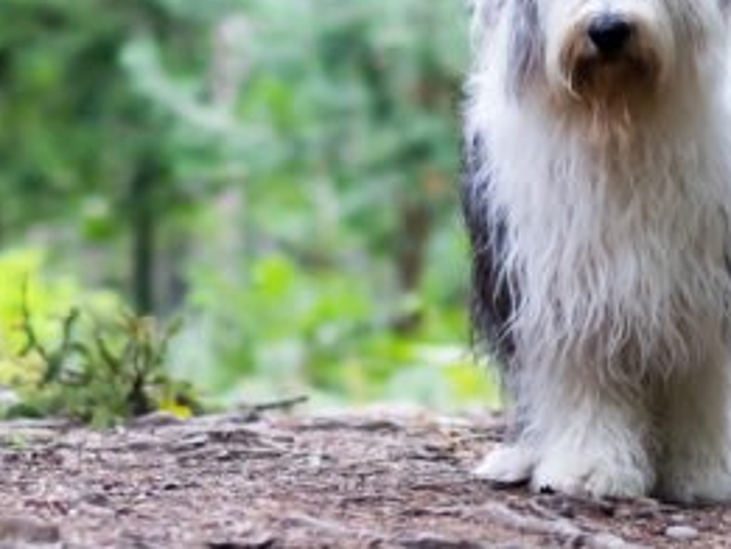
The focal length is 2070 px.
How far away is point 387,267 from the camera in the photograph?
58.6 feet

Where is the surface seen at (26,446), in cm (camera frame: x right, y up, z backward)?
(-97, -49, -587)

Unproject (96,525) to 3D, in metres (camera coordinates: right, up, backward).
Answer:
(-0.58, -0.55, -4.49)

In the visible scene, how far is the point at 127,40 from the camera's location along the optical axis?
15405 mm

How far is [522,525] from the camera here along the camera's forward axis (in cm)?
487

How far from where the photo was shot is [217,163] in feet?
45.5

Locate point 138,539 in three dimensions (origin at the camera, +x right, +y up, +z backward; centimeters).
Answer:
(-47, -55, -431)

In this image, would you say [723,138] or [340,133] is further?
[340,133]

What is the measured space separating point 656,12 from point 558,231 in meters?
0.65

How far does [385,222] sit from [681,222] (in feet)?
29.9

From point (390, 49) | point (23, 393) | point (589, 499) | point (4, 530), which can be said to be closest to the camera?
point (4, 530)

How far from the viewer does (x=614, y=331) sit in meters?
5.52

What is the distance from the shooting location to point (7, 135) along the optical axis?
15105mm

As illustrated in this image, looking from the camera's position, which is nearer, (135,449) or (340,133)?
(135,449)

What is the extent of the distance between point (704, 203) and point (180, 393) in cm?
244

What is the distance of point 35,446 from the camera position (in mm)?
5866

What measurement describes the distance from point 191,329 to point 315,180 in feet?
13.4

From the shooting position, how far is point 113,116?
607 inches

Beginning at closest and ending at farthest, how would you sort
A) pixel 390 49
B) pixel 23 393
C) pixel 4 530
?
1. pixel 4 530
2. pixel 23 393
3. pixel 390 49

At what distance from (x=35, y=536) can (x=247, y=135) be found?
933cm

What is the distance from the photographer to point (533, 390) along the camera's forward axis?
226 inches

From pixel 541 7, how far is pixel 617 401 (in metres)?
1.12

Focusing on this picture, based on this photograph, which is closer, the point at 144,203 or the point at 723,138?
the point at 723,138
